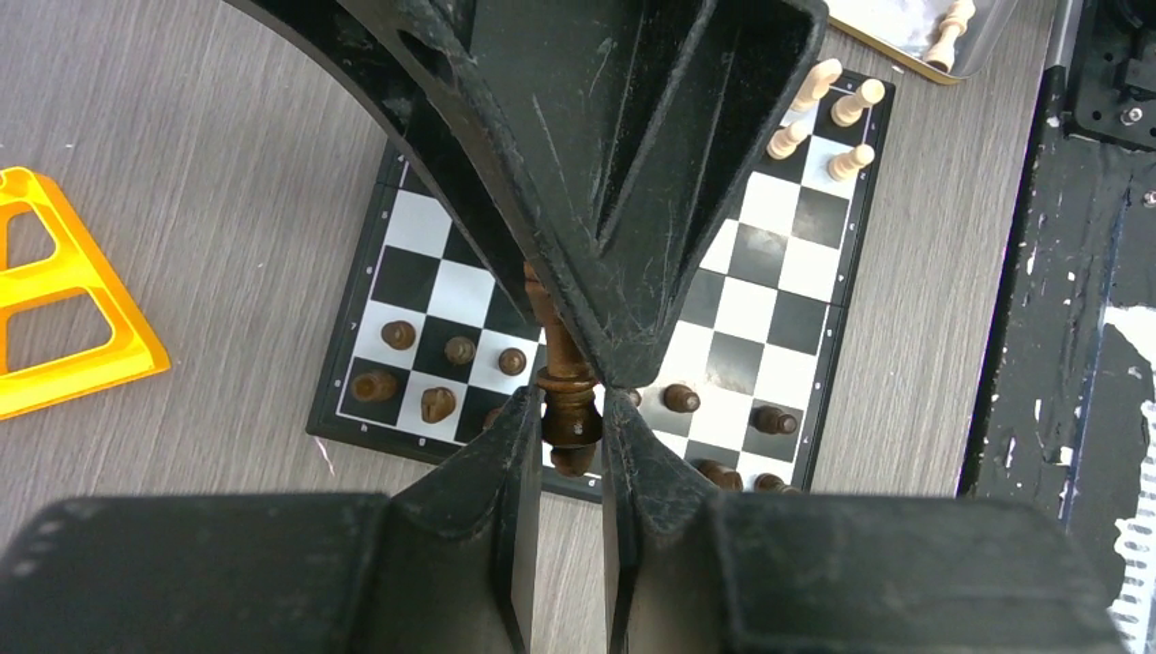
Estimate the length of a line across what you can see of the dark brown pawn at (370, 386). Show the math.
Real size ≈ 2.4 cm
Opposite edges: (352, 386), (397, 386)
Apparent size = 397 - 352 = 45 px
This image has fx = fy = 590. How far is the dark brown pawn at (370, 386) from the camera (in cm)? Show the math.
Distance = focal length · real size / apparent size = 590 · 2.4 / 45 = 31.5 cm
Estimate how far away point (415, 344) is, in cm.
32.2
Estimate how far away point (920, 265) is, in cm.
36.8
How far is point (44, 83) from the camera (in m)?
0.33
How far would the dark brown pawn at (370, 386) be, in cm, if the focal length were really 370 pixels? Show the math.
Distance = focal length · real size / apparent size = 370 · 2.4 / 45 = 19.7 cm
